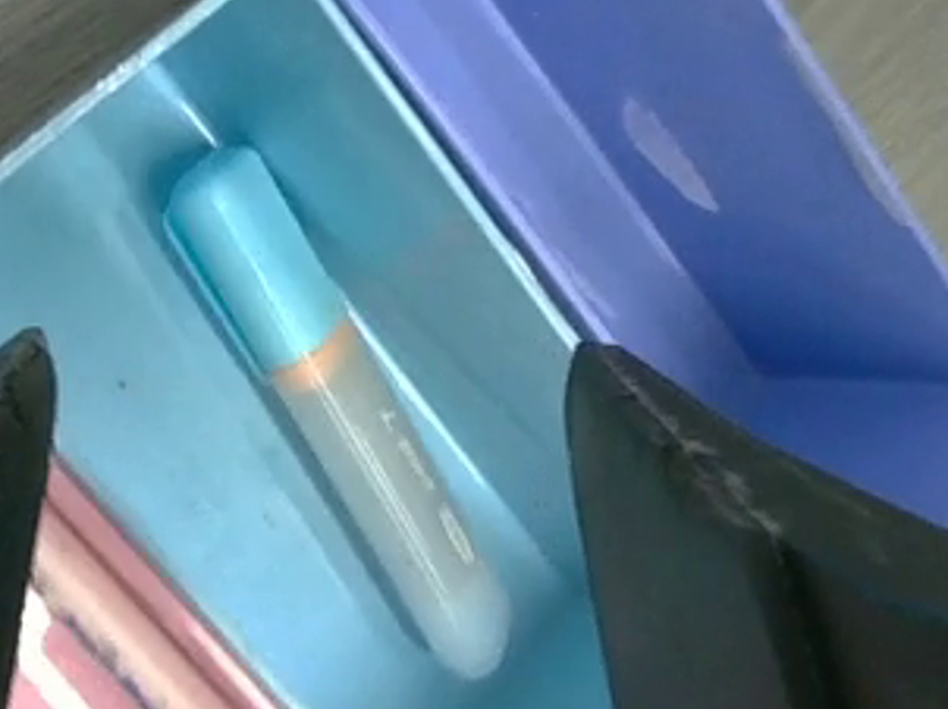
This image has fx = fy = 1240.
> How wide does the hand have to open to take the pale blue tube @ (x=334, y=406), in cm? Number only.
2.2
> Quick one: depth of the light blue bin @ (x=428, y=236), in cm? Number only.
20.8
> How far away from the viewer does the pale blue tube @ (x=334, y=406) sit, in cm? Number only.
23.8
